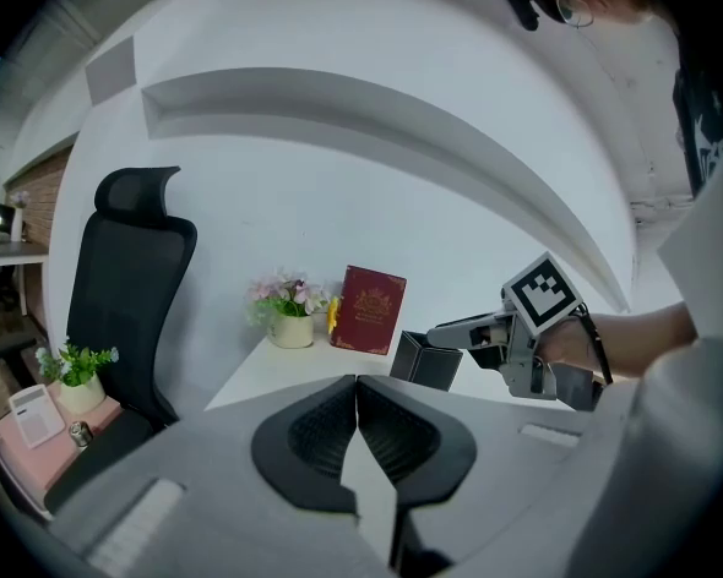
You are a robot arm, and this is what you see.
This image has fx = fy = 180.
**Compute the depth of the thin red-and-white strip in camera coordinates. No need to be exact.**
No thin red-and-white strip in view, so I can't say.

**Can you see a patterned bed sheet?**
No.

